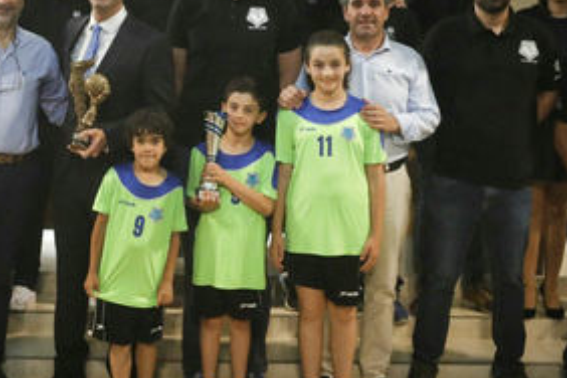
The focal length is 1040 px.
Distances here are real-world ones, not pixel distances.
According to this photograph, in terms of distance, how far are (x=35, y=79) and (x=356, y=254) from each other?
1359mm

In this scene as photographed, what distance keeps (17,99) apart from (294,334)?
1.65m

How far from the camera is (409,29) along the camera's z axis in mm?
4410

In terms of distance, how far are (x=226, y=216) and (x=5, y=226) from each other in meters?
0.86

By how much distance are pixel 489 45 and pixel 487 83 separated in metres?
0.15

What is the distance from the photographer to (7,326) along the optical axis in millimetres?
4218

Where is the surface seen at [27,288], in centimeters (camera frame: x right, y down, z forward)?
(-115, 45, 464)

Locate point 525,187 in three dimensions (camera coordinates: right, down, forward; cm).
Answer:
(91, -1, 407)

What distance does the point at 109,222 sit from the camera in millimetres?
3738

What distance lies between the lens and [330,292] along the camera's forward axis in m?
3.84

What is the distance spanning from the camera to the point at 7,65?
3799 millimetres

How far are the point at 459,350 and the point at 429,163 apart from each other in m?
0.87

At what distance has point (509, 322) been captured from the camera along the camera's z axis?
4.21 meters

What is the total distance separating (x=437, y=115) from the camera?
12.9ft

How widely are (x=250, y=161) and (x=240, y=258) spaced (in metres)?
0.35

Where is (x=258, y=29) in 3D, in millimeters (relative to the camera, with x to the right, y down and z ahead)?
(-94, -601, 3897)

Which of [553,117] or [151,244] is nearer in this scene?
[151,244]

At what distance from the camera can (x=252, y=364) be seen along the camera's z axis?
13.6 ft

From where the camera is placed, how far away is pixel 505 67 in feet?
13.2
